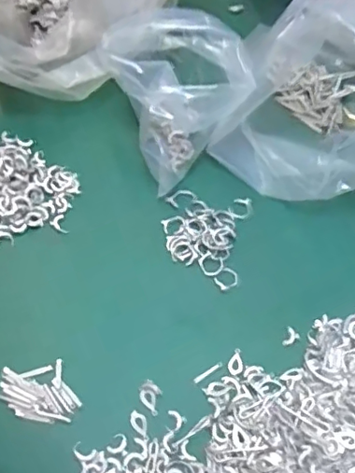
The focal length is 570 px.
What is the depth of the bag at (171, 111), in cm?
44.0
